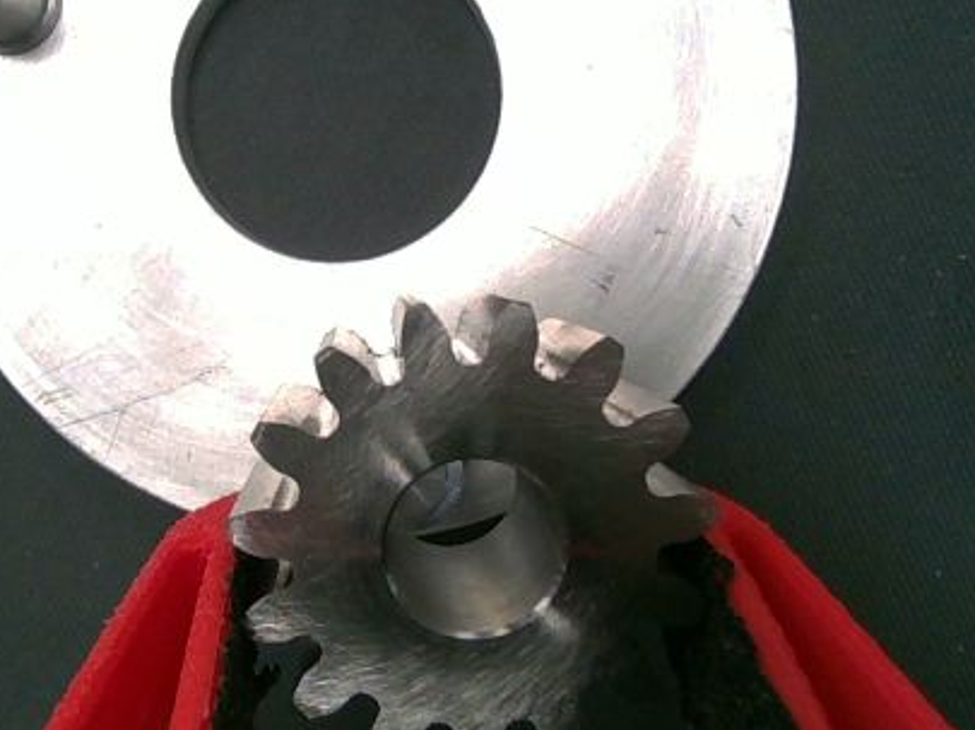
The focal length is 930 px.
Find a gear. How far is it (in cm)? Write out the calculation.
Pixel: (446, 458)
Opposite edges: (331, 711), (585, 330)
Span in pixels = √((585 - 331)² + (711 - 330)²) = 458 px
Actual span ≈ 3.9 cm
Depth = focal length · actual span / span in pixels = 930 · 3.9 / 458 = 7.9 cm
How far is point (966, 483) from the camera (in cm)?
14.1
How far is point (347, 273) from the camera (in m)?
0.141
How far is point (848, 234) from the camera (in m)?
0.140
